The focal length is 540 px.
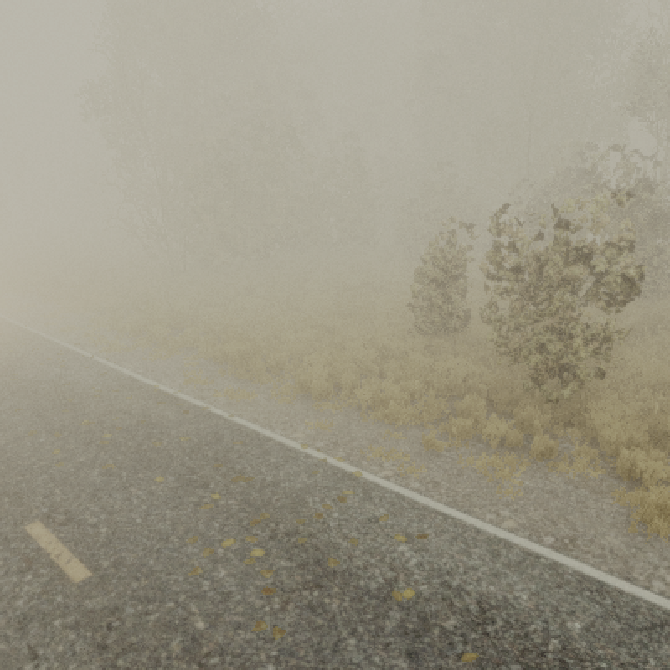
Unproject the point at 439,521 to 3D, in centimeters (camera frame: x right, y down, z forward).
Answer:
(130, 231, 633)

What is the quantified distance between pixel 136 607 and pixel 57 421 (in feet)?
18.1

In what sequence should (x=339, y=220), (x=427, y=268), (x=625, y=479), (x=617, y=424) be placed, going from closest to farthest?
(x=625, y=479), (x=617, y=424), (x=427, y=268), (x=339, y=220)

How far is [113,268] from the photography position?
84.6ft

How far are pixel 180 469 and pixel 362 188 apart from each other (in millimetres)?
22324

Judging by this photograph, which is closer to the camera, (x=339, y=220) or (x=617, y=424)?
(x=617, y=424)

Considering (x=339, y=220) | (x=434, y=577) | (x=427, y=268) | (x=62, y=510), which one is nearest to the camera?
(x=434, y=577)

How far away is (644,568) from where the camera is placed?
18.2 feet

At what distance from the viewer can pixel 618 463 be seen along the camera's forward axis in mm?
7272

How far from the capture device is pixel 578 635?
449cm

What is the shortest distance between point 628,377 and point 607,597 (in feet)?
25.1

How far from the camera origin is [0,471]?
790 cm

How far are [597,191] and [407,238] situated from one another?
41.3 feet

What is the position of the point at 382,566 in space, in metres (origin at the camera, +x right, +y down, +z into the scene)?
(0.52, 2.50, 5.51)

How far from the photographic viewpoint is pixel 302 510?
261 inches

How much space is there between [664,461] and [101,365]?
38.4 ft

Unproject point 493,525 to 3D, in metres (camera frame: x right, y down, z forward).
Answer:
(1.95, 2.35, 6.27)

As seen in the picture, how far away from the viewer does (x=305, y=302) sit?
1765 cm

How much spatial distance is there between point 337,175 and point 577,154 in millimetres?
11941

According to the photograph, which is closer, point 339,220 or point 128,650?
point 128,650

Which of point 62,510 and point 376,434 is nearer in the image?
point 62,510

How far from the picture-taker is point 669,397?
977cm

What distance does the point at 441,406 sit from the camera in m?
9.46
